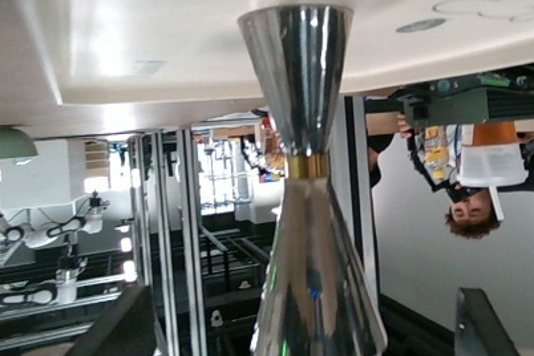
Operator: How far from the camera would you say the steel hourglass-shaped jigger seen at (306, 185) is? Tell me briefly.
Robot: Somewhere near 0.175 m.
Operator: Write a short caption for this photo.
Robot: Upside-down lab view behind a shiny jigger
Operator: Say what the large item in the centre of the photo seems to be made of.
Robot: polished metal
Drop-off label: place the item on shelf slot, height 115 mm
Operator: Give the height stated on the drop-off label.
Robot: 115 mm
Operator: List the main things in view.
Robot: metal jigger, robot arms, metal frame posts, person, green lamp shade, gripper fingers
